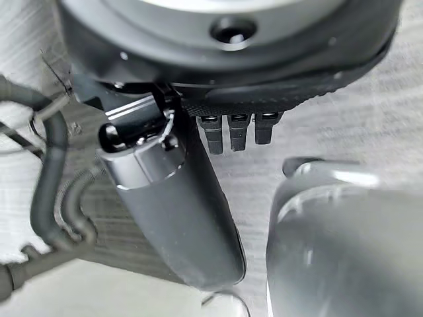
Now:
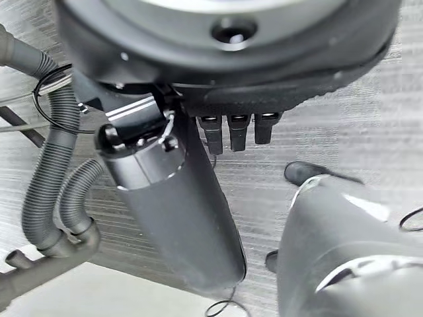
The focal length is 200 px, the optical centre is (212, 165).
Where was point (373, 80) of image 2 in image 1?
hidden
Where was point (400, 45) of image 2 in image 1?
hidden
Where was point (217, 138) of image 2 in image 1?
on the gripper
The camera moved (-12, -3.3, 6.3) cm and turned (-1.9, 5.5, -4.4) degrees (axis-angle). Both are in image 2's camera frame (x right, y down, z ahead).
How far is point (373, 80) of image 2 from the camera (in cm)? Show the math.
Same point in image 1: hidden, so can't triangulate
Depth ≈ 50.1 cm
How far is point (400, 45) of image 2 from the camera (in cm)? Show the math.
Same point in image 1: hidden, so can't triangulate
Depth ≈ 47.5 cm
